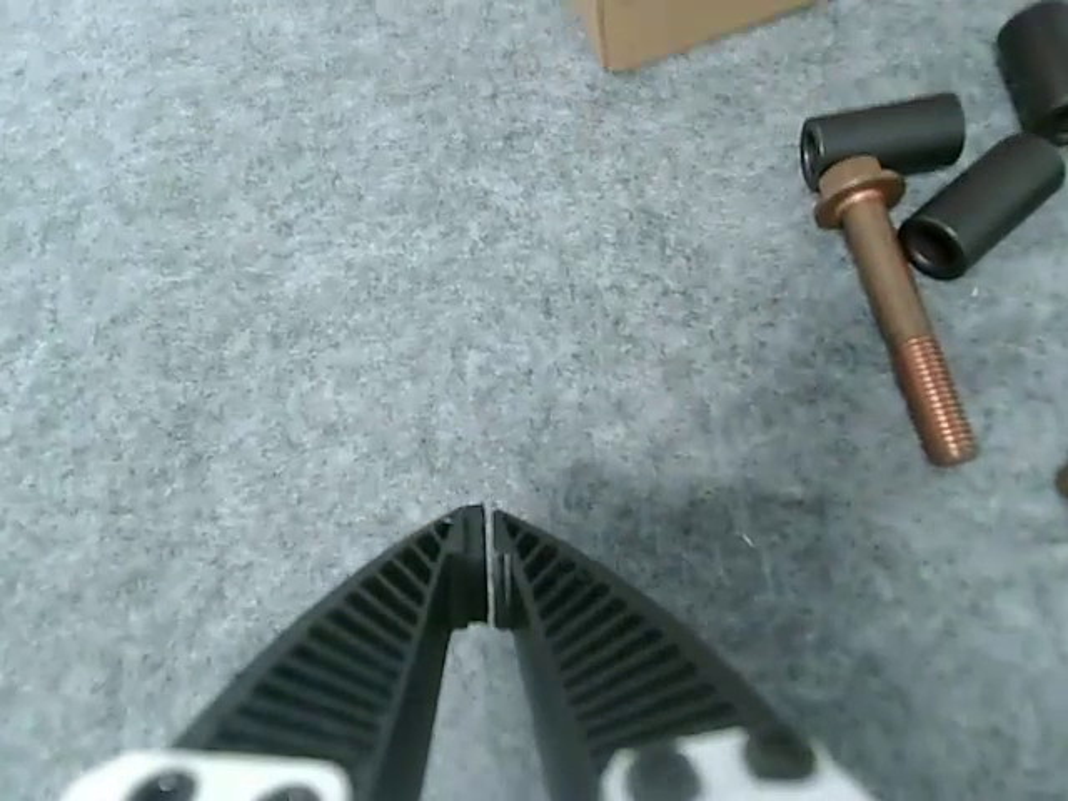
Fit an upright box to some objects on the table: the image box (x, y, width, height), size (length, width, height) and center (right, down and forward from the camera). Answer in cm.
1. black cylindrical sleeve: [799, 93, 167, 97], [3.6, 1.5, 1.8], [8.6, -6.1, 18.9] cm

